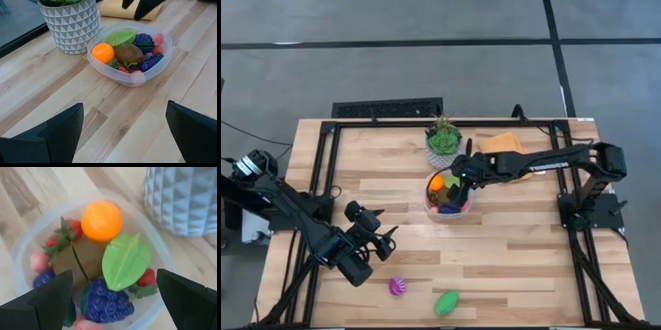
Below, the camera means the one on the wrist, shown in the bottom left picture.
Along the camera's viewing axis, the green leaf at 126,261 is 0.15 m out.
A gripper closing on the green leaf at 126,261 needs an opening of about 0.06 m.
